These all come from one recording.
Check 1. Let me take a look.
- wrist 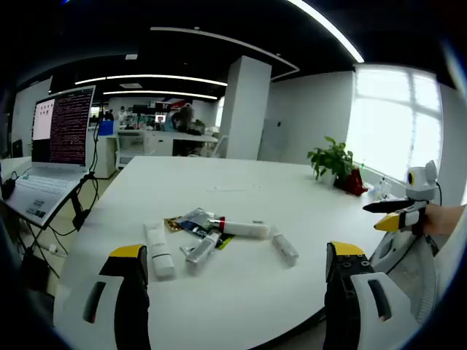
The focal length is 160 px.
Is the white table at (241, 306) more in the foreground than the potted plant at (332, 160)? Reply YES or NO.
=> YES
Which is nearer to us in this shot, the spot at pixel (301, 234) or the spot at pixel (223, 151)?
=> the spot at pixel (301, 234)
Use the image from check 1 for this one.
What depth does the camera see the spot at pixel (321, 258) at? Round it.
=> 0.33 meters
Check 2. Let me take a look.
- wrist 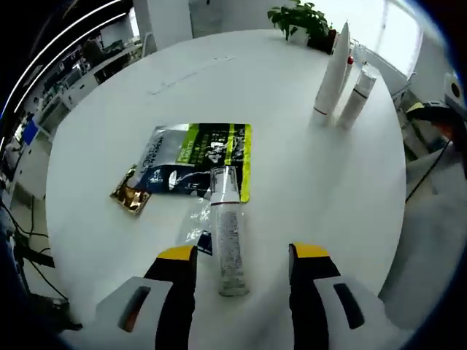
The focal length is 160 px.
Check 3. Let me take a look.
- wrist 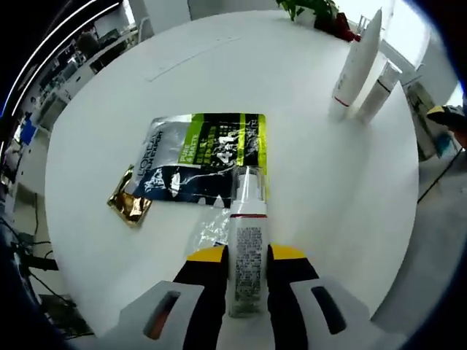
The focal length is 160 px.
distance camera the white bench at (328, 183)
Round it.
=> 0.15 meters
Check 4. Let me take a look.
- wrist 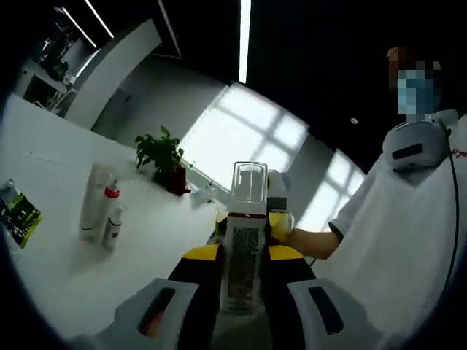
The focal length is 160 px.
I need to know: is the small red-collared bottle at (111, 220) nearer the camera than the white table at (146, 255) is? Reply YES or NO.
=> YES
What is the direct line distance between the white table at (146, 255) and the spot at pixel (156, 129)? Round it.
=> 2.71 meters
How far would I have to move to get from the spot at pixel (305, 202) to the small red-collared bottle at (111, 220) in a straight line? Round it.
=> 2.70 meters
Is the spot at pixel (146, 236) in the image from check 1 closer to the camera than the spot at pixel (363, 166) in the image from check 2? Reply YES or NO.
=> NO
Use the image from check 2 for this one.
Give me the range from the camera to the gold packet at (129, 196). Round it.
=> 0.17 meters
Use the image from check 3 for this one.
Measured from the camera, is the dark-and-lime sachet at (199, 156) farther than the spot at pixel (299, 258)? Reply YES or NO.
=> YES
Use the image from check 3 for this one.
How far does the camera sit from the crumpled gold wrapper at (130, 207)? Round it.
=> 0.14 meters
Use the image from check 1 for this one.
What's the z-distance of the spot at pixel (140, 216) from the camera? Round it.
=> 0.39 meters
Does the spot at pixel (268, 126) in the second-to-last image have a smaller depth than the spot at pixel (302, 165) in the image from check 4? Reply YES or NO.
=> YES
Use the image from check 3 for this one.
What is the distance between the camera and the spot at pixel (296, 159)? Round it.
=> 0.16 meters
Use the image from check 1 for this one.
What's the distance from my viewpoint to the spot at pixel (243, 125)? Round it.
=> 3.02 meters
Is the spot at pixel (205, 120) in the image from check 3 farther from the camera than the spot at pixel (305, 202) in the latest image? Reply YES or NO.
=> NO
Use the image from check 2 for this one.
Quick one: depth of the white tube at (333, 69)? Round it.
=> 0.13 meters
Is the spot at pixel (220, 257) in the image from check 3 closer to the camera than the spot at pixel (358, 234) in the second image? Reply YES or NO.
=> YES
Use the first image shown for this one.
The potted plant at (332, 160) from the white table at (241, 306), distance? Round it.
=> 1.01 meters
